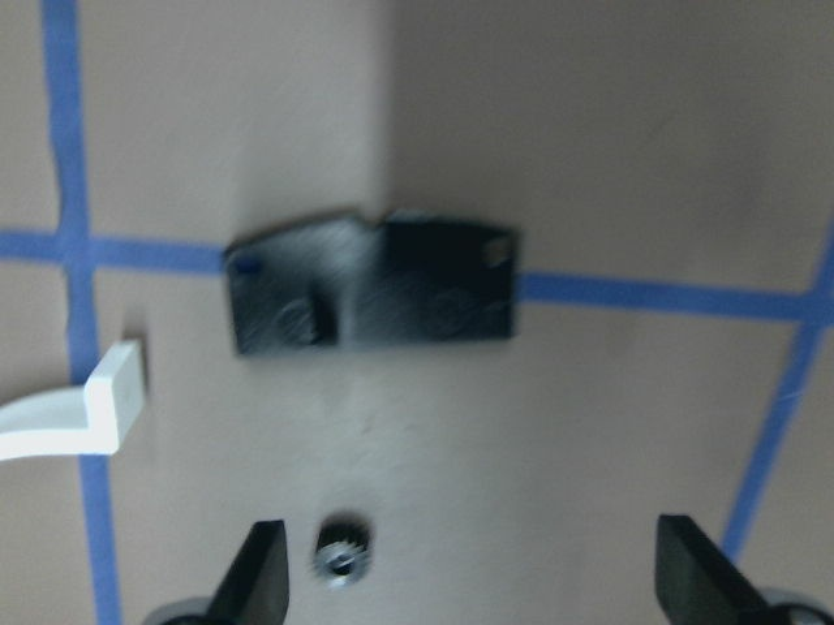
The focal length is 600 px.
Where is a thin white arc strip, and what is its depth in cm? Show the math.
Position in the image: (76, 419)
Opposite edges: (9, 404), (145, 396)
Span in the image = √((145 - 9)² + (404 - 396)²) = 136 px
Actual span ≈ 4.5 cm
Distance = focal length × actual span / span in the image = 600 × 4.5 / 136 = 19.9 cm
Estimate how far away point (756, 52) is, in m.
0.17
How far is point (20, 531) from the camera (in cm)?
22.1
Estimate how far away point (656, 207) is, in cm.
18.9
